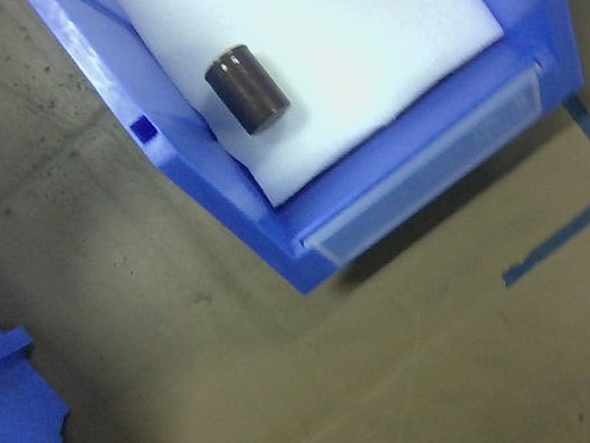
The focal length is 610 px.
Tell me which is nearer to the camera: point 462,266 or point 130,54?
point 130,54

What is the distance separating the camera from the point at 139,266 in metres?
0.405

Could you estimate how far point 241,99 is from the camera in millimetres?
354

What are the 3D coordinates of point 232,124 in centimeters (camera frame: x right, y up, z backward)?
(-3.7, 5.7, -37.0)

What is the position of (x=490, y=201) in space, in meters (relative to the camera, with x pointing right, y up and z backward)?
(0.124, 0.013, -0.381)

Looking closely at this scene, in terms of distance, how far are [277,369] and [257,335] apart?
0.087ft

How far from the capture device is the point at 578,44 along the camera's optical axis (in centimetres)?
37.0

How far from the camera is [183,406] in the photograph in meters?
0.410

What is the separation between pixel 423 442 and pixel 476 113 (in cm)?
21.9

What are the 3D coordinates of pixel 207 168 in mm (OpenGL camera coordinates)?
(-41, 25, -293)

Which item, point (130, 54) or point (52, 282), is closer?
point (130, 54)

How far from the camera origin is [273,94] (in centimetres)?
35.6

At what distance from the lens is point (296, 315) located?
0.398 m

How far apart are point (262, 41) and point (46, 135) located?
151 millimetres

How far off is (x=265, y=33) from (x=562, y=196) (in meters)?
0.209

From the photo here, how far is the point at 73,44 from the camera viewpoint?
258 millimetres

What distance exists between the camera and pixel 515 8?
321mm

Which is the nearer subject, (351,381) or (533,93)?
(533,93)

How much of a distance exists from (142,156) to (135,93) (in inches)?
5.24

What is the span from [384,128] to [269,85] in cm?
7.2

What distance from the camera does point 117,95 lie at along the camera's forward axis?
0.260 m
